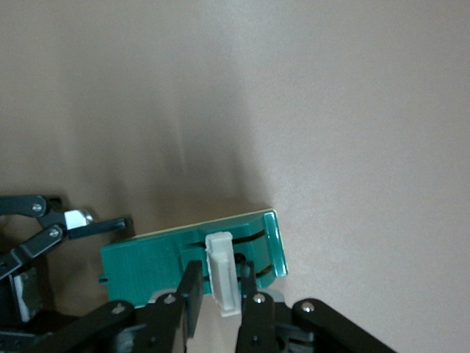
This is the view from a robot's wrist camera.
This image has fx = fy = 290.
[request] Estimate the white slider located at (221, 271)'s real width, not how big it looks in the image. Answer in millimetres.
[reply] 15 mm wide.
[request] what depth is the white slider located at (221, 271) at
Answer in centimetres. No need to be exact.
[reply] Looks like 15 cm.
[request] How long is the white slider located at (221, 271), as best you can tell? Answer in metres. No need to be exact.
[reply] I'd guess 0.04 m.
